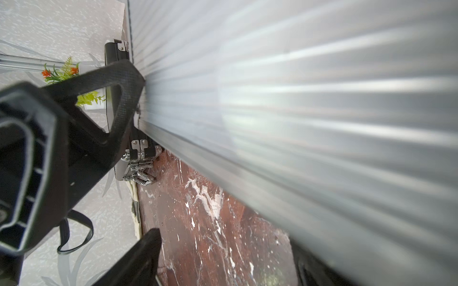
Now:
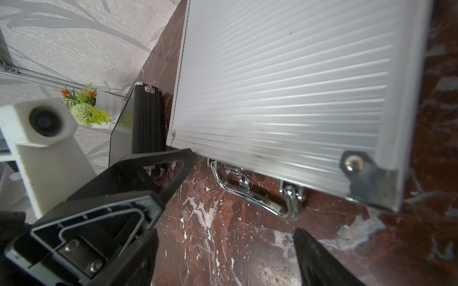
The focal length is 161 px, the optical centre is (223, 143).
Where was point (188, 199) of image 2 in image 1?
[190, 181]
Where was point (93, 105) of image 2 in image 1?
hidden
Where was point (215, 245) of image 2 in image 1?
[227, 241]
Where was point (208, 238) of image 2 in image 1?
[218, 231]
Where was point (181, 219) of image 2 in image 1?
[186, 204]
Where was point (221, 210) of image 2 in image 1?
[229, 198]
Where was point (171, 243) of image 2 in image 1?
[181, 228]
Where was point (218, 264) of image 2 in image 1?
[233, 264]
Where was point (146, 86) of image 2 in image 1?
[119, 43]
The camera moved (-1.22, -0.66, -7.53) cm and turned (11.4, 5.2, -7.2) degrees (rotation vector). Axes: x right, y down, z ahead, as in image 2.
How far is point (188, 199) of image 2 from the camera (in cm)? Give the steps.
In image 1: (190, 181)
Lens distortion: small
Corrected for the turn = (190, 181) rotated by (-11.4, -5.2, 7.2) degrees = (164, 212)
Parallax in x = 164 - 188 = -24 px
Pixels from centre = 164 - 223 = -59 px
Depth = (focal length · move right - pixels from centre · move ahead) / parallax = (161 · (-1.22) - (-59) · (-7.53)) / (-24) = (-196.42 - 444.27) / (-24) = -640.69 / (-24) = 26.7 cm
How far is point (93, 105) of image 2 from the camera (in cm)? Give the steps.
In image 1: hidden, so can't triangulate
Depth ≈ 52.3 cm
